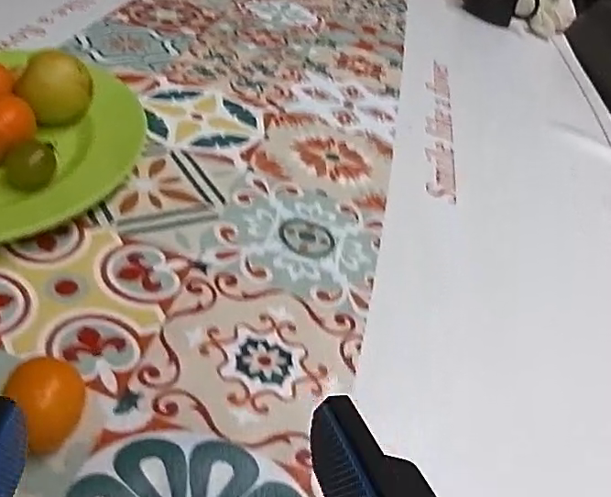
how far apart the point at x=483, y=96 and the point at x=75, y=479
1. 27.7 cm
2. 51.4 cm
2.
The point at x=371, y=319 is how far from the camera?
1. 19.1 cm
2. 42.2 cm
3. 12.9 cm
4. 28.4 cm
4.
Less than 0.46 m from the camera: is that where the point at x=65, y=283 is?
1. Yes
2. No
1.
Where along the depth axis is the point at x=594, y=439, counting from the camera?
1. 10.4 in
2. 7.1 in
1.
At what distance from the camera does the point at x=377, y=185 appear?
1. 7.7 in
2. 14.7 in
2.
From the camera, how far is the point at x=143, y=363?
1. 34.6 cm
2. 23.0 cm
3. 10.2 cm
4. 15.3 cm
2.
